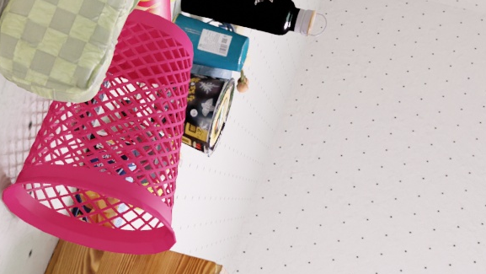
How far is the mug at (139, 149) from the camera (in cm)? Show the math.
Edge pixels: (156, 92), (156, 194)
True span ≈ 14.4 cm
Span in pixels = 194 - 92 = 102 px
Focal length ≈ 770 px
Depth = focal length · true span / span in pixels = 770 · 14.4 / 102 = 108.7 cm
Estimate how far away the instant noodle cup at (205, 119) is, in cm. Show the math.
Edge pixels: (215, 77), (203, 153)
True span ≈ 12.7 cm
Span in pixels = √((215 - 203)² + (153 - 77)²) = 77 px
Depth = focal length · true span / span in pixels = 770 · 12.7 / 77 = 127.0 cm
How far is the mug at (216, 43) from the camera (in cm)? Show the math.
Edge pixels: (175, 21), (248, 45)
True span ≈ 12.6 cm
Span in pixels = √((248 - 175)² + (45 - 21)²) = 77 px
Depth = focal length · true span / span in pixels = 770 · 12.6 / 77 = 126.0 cm
